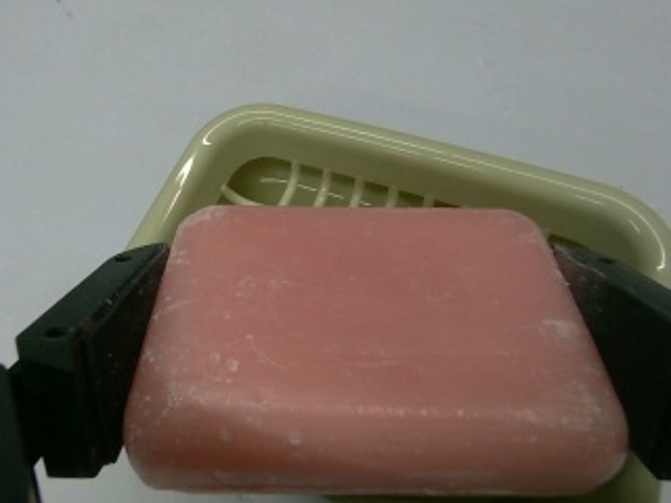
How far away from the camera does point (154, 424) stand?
6.1 centimetres

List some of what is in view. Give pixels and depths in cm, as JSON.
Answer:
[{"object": "soap dish", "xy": [221, 147], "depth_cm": 12.6}]

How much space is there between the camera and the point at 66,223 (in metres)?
0.16

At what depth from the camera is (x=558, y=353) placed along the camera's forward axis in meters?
0.07

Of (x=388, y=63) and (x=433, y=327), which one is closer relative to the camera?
(x=433, y=327)

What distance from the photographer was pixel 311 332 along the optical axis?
0.07 m

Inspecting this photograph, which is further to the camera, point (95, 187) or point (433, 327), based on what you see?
point (95, 187)

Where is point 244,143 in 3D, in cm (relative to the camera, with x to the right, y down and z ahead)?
(-2.6, -3.1, 12.9)

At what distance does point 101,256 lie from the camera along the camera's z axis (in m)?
0.15

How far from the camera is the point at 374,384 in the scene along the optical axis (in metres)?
0.06

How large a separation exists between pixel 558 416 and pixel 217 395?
0.152 ft

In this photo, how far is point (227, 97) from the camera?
0.570 feet

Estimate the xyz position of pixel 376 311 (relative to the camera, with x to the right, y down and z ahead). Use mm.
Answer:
(6, 9, 71)

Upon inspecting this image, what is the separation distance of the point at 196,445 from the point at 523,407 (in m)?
0.04

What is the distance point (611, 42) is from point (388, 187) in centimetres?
10.9

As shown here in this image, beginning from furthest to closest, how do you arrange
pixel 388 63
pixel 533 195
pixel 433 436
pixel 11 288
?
1. pixel 388 63
2. pixel 11 288
3. pixel 533 195
4. pixel 433 436

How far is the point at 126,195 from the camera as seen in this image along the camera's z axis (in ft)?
0.52

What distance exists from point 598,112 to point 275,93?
113 mm
